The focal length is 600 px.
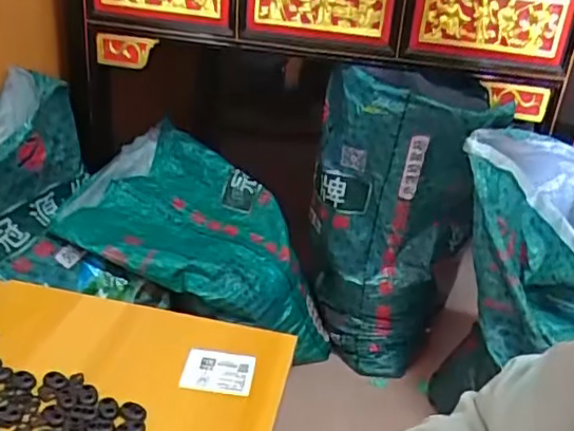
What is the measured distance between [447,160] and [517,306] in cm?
29.0

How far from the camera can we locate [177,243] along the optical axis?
1112mm

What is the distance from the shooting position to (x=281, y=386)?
535 mm

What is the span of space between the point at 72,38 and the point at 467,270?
911 mm

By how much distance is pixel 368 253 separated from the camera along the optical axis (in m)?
1.187

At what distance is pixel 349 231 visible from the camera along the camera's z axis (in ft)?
3.885

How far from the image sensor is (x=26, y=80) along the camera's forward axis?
102.2 cm

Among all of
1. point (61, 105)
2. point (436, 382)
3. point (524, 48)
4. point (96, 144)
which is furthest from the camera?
point (96, 144)

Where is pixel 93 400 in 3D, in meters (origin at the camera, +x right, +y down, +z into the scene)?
(-0.151, 0.145, 0.468)

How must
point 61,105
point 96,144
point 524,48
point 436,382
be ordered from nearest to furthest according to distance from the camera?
1. point 524,48
2. point 61,105
3. point 436,382
4. point 96,144

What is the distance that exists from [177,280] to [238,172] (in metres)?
0.300

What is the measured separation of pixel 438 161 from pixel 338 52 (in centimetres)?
26.2

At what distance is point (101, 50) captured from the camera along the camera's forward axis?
1.133 metres

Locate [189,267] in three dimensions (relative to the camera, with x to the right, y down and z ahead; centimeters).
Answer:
(-17.4, 9.3, 106.9)

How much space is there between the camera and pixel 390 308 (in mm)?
1236

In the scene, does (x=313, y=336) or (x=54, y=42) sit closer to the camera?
(x=54, y=42)

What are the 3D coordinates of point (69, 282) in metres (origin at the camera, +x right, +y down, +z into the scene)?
(-0.372, 0.114, 1.024)

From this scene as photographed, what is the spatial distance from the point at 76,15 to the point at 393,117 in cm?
61.4

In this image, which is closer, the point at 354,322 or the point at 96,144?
the point at 354,322

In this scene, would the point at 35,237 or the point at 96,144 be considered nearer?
the point at 35,237

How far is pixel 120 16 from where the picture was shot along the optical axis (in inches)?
41.94

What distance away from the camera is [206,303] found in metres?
1.089

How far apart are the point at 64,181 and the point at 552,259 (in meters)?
0.877
